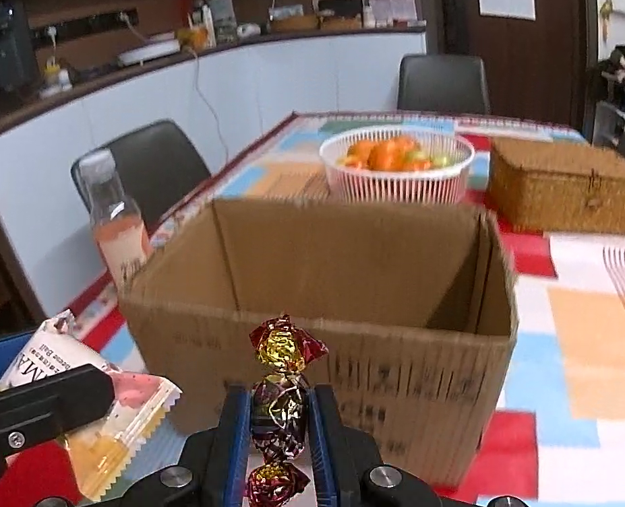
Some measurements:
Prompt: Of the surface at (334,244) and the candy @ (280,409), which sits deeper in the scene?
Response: surface at (334,244)

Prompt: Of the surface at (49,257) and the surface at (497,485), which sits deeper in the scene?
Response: surface at (49,257)

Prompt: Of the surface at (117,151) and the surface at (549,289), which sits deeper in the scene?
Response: surface at (117,151)

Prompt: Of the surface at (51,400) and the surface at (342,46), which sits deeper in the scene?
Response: surface at (342,46)

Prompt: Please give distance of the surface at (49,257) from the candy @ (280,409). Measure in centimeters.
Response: 110.1

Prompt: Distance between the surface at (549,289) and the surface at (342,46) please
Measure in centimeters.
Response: 174.0

